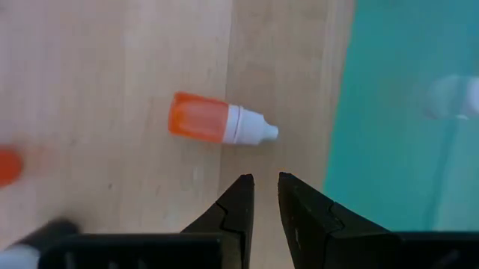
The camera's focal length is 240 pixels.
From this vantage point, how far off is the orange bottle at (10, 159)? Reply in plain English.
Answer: Somewhere near 0.10 metres.
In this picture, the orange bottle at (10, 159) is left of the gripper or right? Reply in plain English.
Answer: Should be left.
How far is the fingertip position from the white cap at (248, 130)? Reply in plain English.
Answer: My estimate: 0.02 metres.
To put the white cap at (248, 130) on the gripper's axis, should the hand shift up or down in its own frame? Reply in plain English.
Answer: The gripper should go up.
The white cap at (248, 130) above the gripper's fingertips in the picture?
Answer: Yes.
